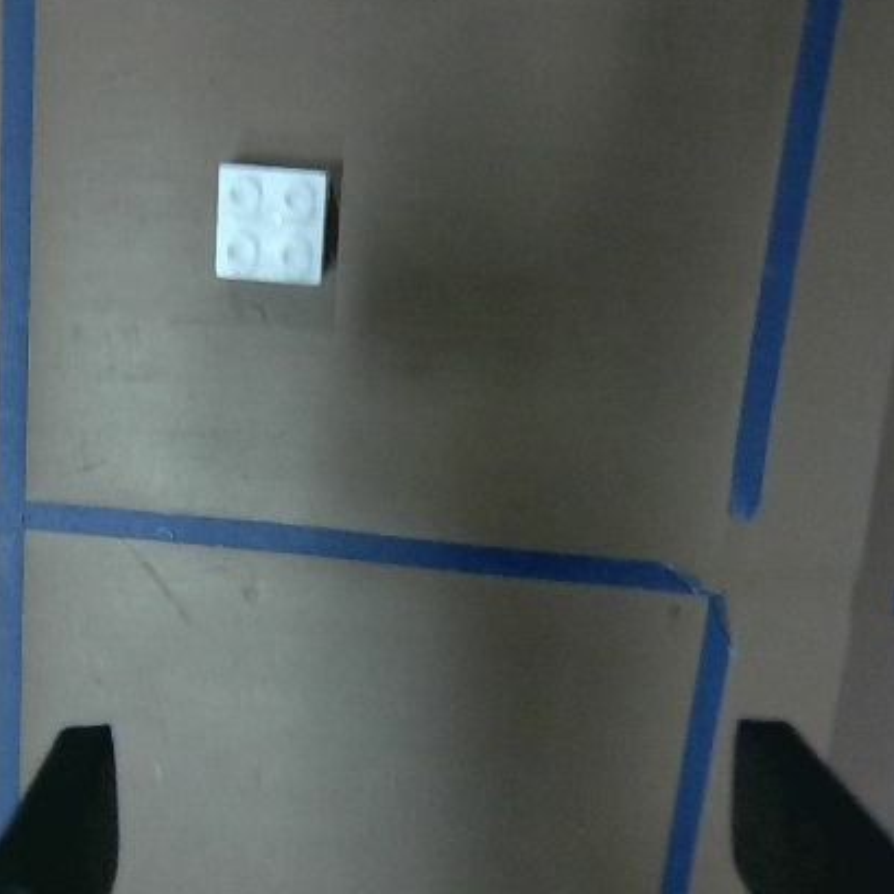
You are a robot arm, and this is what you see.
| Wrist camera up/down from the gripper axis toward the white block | Up. |
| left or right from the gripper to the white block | Left. |
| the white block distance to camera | 30.0 cm. |
